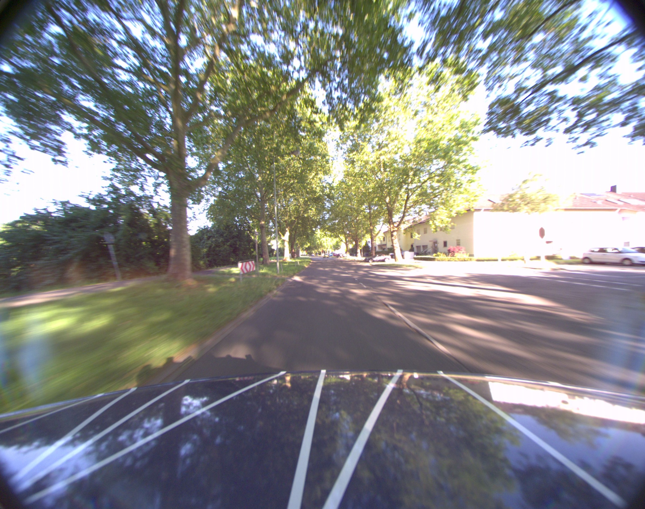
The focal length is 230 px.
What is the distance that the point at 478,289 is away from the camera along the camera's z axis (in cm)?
951

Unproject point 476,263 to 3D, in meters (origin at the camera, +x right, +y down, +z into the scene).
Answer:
(17.56, 0.69, 25.97)

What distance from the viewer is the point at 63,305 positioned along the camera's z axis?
21.1 ft

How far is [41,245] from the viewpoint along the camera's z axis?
606 inches

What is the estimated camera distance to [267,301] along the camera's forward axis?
26.9 ft

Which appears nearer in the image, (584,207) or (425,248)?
(584,207)

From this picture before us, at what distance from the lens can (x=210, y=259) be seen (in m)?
22.9

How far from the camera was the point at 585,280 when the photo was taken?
1167 centimetres

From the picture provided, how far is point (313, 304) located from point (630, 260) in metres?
25.0

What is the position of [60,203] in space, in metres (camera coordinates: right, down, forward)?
(-18.82, -3.81, 16.17)

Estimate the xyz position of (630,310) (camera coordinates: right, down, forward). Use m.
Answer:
(8.00, 1.39, 5.91)

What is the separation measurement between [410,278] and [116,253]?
18821 millimetres

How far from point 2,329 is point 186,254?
5795 mm

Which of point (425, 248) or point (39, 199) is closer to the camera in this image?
point (39, 199)

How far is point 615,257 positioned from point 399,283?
19.8 metres

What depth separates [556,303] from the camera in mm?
6689

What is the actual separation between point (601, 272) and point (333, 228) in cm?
5071

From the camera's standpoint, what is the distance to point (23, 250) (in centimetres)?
1281

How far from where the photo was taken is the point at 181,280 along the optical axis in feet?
32.0

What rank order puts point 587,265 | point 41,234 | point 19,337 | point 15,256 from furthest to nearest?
1. point 587,265
2. point 41,234
3. point 15,256
4. point 19,337

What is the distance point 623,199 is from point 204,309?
184 feet

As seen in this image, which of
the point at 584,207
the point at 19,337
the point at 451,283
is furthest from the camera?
the point at 584,207

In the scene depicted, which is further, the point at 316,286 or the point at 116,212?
the point at 116,212
